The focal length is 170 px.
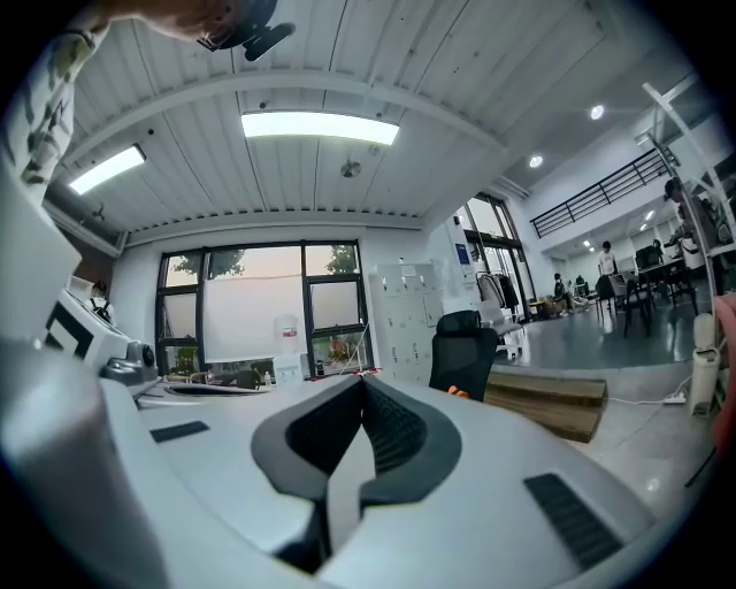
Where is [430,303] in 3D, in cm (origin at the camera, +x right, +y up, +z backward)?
(88.9, -16.4, -229.8)

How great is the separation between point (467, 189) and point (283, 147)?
2.331 meters

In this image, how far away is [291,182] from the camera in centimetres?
184.8

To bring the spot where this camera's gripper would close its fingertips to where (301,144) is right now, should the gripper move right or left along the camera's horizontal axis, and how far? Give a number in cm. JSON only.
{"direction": "left", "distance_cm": 62.6}

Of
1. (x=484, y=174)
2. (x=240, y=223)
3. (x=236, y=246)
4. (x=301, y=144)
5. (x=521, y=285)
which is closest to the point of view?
(x=301, y=144)

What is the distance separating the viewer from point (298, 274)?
8.688ft

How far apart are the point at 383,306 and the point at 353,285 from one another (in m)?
0.904

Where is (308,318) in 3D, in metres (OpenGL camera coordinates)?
(-0.850, -0.401, -2.504)

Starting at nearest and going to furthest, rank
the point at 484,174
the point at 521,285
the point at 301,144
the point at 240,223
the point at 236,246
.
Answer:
the point at 301,144
the point at 484,174
the point at 240,223
the point at 236,246
the point at 521,285

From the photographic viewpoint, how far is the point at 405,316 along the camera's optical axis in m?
2.160

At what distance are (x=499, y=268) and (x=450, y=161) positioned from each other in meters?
3.567

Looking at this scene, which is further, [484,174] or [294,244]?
[294,244]

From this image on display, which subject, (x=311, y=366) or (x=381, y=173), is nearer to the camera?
(x=381, y=173)

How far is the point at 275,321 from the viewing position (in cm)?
189.4

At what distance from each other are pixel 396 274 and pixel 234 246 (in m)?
2.652

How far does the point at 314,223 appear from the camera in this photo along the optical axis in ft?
8.155

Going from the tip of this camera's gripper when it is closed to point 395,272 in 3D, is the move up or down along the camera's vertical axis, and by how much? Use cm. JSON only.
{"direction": "up", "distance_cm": 30.5}

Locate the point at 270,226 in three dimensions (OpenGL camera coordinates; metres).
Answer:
(-1.438, 0.987, -2.356)

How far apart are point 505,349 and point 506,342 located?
19.0 cm

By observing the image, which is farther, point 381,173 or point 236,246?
point 236,246

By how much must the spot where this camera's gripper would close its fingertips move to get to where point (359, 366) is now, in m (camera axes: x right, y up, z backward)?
(-0.095, -1.133, -2.505)

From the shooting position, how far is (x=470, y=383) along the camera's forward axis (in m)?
0.861

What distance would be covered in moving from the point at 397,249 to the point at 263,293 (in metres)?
2.283

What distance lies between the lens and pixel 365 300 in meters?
2.815

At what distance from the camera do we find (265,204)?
2105 millimetres

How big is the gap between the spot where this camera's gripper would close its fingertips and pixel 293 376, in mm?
2013

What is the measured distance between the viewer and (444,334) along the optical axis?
117.8 centimetres
